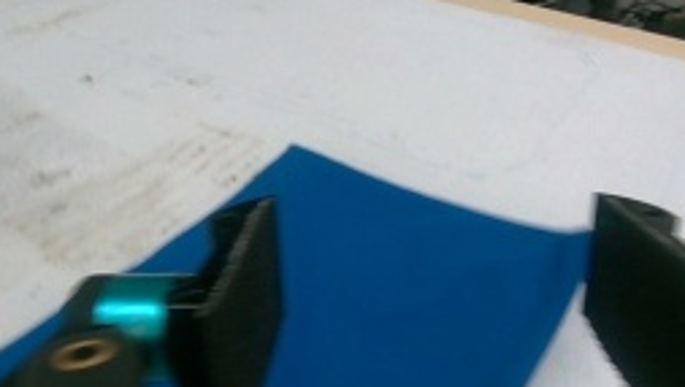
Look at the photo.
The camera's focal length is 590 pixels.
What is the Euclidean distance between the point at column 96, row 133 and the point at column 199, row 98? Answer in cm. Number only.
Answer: 6.7
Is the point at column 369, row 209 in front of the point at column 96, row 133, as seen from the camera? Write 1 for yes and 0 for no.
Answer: 1
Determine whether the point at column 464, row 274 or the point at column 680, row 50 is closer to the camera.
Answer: point at column 464, row 274
